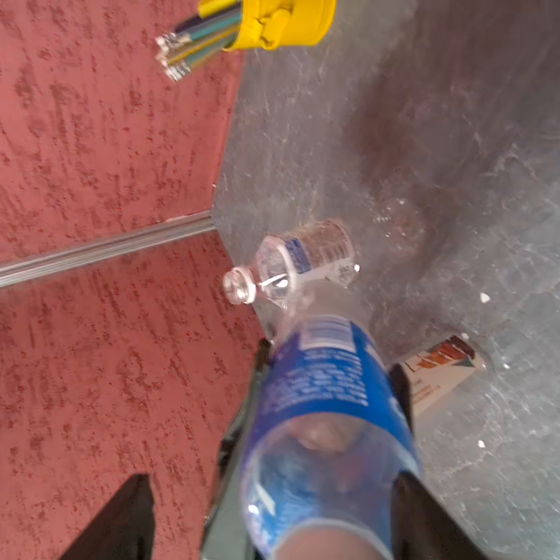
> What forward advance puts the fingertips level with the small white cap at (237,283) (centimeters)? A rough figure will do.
22
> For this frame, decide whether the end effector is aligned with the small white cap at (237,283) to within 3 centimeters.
no
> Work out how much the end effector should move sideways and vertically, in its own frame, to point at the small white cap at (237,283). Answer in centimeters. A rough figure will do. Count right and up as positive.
-3, -5
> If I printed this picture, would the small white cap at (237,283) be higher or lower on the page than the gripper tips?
higher
